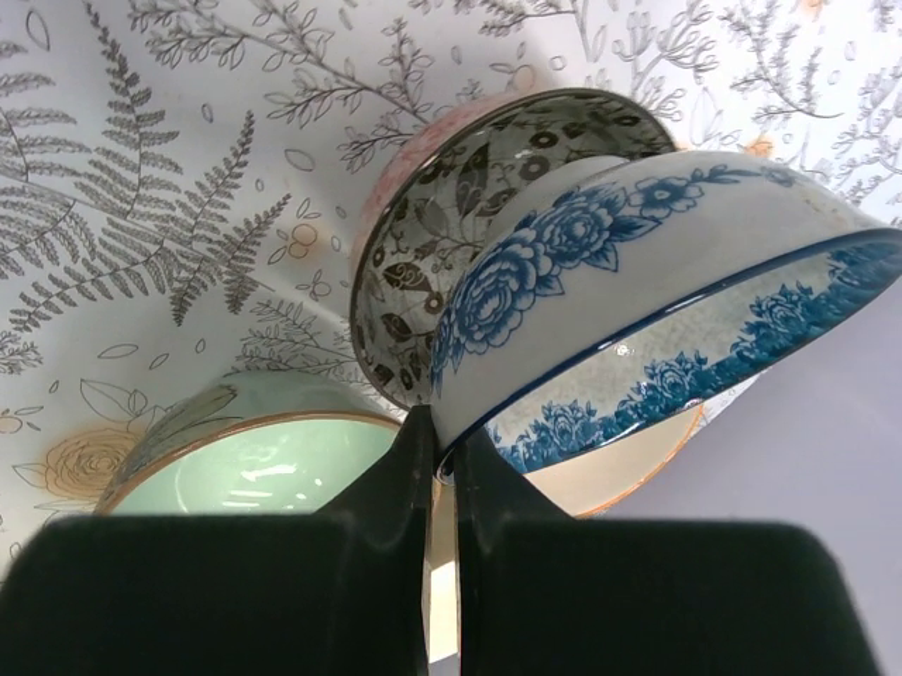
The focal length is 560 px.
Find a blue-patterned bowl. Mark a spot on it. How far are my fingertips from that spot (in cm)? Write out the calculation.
Where the fingertips would meet: pixel (446, 415), depth ~ 14.9 cm
Blue-patterned bowl: pixel (653, 285), depth ~ 8.8 cm
Ahead = object depth - fingertip depth = 8.8 - 14.9 = -6.1 cm
Right of the fingertips ~ 3.3 cm
Down from the fingertips ~ -2.9 cm
Straight-line distance = sqrt(ahead**2 + right**2 + down**2) = sqrt((-6.1)**2 + 3.3**2 + (-2.9)**2) = 7.5 cm
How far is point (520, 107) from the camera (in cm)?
13.6
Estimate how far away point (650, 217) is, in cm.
9.5
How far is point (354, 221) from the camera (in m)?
0.197
